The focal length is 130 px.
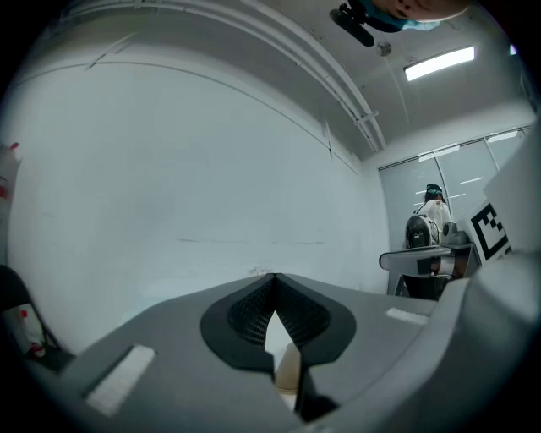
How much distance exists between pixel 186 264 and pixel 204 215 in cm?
22.3

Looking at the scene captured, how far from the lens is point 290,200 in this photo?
0.83 m

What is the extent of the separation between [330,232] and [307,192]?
1.376ft

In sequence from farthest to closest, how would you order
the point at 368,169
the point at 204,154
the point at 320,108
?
the point at 368,169 → the point at 320,108 → the point at 204,154

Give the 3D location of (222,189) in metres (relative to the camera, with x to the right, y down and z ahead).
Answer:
(-0.234, -0.122, 0.586)

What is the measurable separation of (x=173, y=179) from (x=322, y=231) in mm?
1031

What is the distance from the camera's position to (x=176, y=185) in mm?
465

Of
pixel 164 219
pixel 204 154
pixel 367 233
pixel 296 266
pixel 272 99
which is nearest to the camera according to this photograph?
pixel 164 219

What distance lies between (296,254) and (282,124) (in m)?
0.99

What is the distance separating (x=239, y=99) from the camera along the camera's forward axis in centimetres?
69.3

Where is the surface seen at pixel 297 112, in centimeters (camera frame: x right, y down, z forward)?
(27.1, -107.9, 112.2)

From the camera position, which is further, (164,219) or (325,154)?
(325,154)

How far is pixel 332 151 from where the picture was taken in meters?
1.33

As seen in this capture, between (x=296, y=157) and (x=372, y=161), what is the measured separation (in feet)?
6.70

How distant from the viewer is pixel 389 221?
1676mm

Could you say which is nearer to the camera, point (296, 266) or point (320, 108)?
point (296, 266)

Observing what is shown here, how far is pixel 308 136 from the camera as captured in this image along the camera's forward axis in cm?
109.5

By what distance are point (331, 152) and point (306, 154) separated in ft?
1.75

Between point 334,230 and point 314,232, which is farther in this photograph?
point 334,230

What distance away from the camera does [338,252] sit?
111.1 centimetres

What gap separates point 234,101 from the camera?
2.194ft

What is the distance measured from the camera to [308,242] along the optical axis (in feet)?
2.87

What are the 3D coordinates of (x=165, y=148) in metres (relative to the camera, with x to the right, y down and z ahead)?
(-0.478, -0.301, 0.438)
